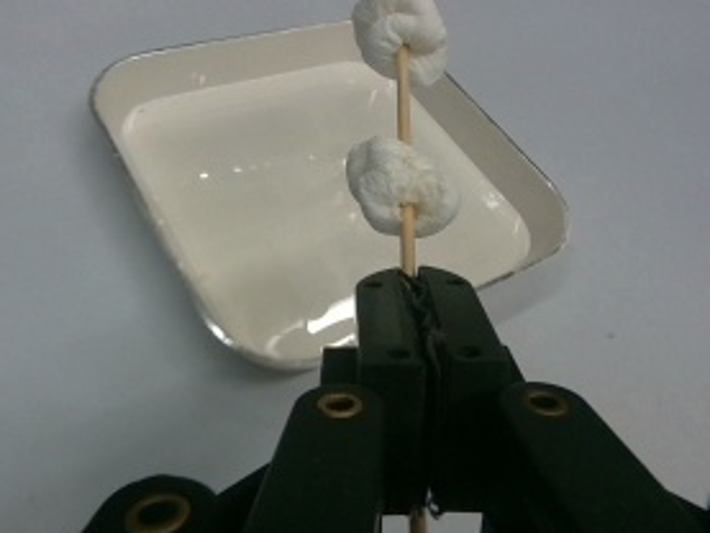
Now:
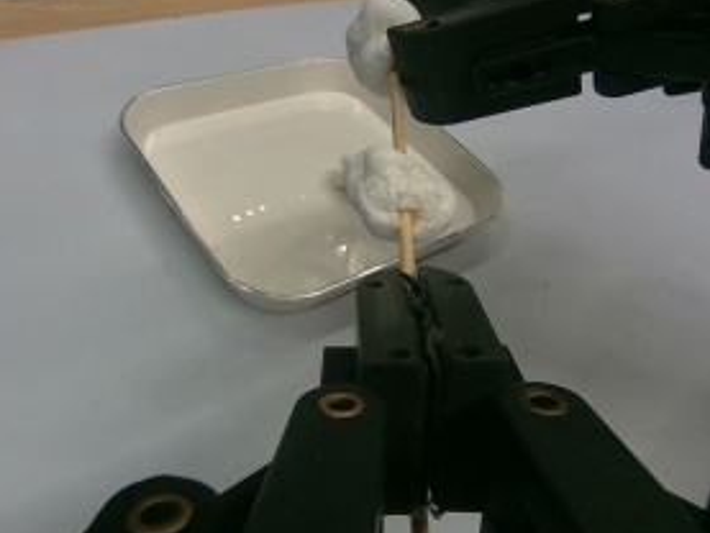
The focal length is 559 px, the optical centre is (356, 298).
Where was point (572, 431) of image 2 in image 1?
on the gripper
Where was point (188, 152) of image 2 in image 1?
[175, 140]
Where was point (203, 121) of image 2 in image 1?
[198, 98]
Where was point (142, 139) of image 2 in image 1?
[118, 120]
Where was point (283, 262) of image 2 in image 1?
[287, 300]
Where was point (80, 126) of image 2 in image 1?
[42, 99]
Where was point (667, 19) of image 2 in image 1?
moved
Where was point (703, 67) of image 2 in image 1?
moved
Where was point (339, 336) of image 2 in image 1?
hidden
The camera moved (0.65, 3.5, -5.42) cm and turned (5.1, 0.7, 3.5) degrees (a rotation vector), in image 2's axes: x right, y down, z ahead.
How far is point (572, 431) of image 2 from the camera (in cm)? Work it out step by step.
In image 1: it moves with the camera, so can't triangulate
Estimated depth ≈ 6.6 cm
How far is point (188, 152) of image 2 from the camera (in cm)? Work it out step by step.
In image 1: (175, 140)
Lens distortion: small
Without the rotation = (175, 140) rotated by (-5.1, -0.7, -3.5) degrees = (163, 203)
Parallax in y = 203 − 152 = 51 px
Pixels from centre = 203 − 298 = -95 px
Depth = (focal length × move down − pixels from centre × move ahead) ÷ parallax = (559 × 3.5 − (-95) × (-5.42)) ÷ 51 = (1956.5 − 514.9) ÷ 51 = 1441.6 ÷ 51 = 28.3 cm
